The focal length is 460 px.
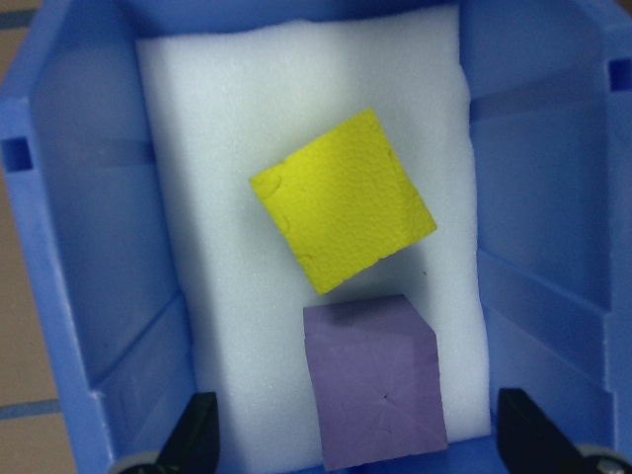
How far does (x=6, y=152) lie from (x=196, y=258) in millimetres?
123

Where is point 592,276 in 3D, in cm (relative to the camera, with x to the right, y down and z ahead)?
(10.0, 1.5, 16.8)

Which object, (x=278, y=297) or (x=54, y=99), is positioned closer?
(x=54, y=99)

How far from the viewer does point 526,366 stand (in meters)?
0.226

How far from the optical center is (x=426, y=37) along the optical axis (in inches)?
9.52

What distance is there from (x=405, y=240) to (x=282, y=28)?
0.131 metres

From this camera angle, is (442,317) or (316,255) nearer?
(316,255)

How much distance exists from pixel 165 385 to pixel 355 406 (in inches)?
3.53

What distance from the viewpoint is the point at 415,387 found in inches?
8.18

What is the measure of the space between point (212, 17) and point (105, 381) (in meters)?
0.176

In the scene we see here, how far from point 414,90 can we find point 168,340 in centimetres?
18.2

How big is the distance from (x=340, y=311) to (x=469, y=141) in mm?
118

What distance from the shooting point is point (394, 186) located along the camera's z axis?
192 mm

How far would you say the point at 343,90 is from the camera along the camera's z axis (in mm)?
244

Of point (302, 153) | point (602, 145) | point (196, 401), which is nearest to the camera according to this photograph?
point (196, 401)

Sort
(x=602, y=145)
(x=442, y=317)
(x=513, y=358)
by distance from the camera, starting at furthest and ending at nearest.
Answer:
(x=442, y=317)
(x=513, y=358)
(x=602, y=145)

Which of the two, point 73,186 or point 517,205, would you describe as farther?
point 517,205

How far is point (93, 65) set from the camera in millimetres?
186

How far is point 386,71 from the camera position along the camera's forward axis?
244 millimetres

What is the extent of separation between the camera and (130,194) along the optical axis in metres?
0.209

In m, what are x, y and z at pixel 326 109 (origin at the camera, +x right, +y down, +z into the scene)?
(0.003, -0.069, 0.245)

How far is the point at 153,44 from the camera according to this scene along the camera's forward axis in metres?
0.234

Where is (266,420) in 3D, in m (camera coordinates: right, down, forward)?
(-0.032, 0.107, 0.268)
